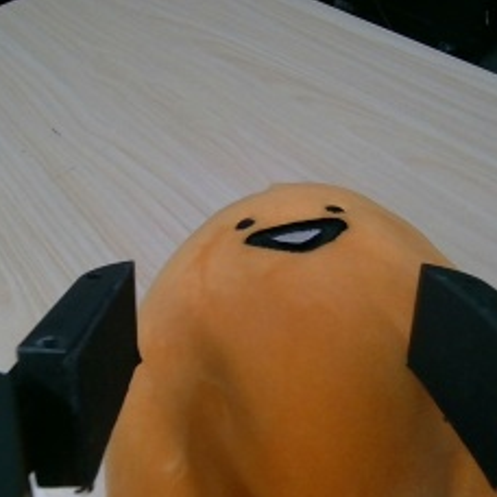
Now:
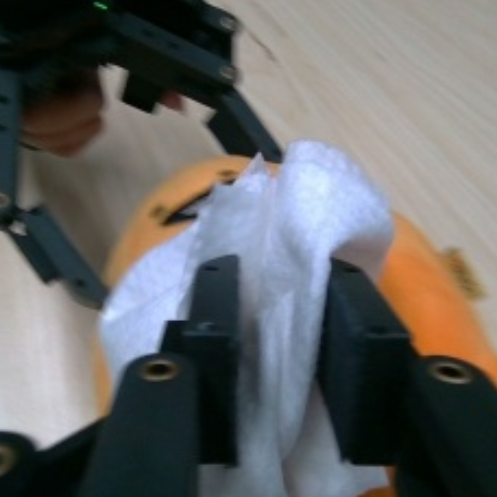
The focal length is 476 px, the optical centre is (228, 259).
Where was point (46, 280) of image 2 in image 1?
moved
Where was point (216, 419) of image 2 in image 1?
on the gripper
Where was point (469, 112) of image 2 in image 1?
[140, 171]
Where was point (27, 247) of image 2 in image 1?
moved
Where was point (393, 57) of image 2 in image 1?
[70, 127]
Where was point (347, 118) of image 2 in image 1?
[0, 221]
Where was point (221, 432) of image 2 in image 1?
on the gripper
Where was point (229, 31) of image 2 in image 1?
moved
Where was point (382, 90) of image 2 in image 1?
[48, 172]
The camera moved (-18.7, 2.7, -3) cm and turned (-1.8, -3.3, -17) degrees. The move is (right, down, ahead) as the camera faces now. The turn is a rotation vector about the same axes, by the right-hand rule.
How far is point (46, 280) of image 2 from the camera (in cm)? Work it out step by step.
Match in image 1: it moved, so can't triangulate
Depth by eye ≈ 14.9 cm
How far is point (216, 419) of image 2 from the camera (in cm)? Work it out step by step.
Match in image 1: it moves with the camera, so can't triangulate
Depth by eye ≈ 7.1 cm
